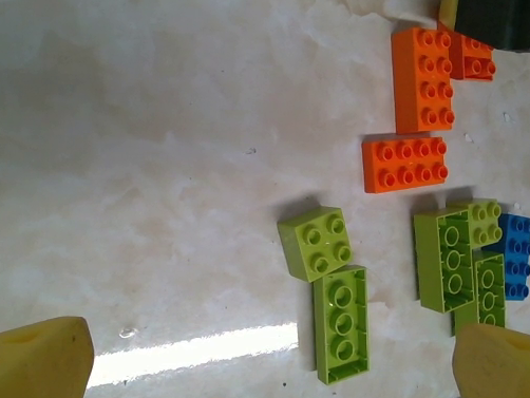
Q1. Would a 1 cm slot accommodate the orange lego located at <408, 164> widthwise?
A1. No

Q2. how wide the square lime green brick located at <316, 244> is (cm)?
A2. 3.6 cm

